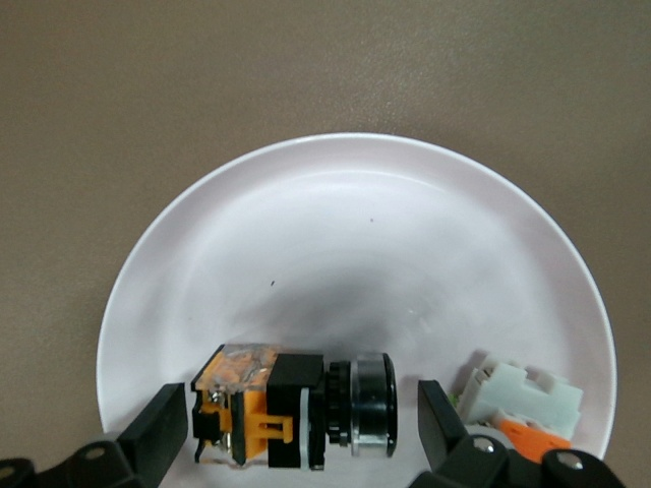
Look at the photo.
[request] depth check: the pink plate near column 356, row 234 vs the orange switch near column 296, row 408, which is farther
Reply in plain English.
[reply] The pink plate, it's more distant.
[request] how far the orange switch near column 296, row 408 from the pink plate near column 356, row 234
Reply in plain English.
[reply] 6.4 cm
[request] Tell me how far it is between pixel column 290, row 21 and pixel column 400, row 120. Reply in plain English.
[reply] About 5.4 cm, straight-line.
